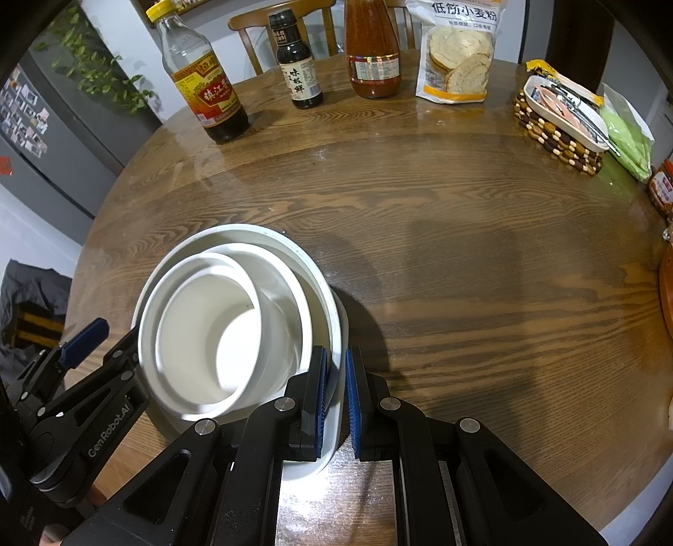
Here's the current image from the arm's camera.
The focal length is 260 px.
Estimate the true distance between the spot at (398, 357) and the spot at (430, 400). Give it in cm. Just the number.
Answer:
3.8
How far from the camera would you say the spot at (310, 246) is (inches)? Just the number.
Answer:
8.3
